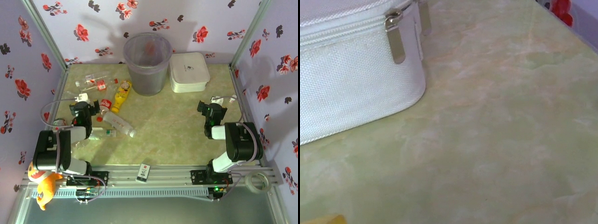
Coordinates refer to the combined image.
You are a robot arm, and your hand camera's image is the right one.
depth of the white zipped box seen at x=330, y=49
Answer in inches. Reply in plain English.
The z-distance from the camera to the white zipped box seen at x=330, y=49 is 6.8 inches.
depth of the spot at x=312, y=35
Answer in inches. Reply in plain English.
The z-distance from the camera to the spot at x=312, y=35 is 6.4 inches.
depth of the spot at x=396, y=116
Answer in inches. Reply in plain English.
The z-distance from the camera to the spot at x=396, y=116 is 9.2 inches.
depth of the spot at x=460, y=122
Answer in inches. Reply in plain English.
The z-distance from the camera to the spot at x=460, y=122 is 8.7 inches.
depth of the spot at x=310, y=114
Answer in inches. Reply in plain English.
The z-distance from the camera to the spot at x=310, y=114 is 7.8 inches.
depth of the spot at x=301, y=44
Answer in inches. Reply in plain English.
The z-distance from the camera to the spot at x=301, y=44 is 6.5 inches.
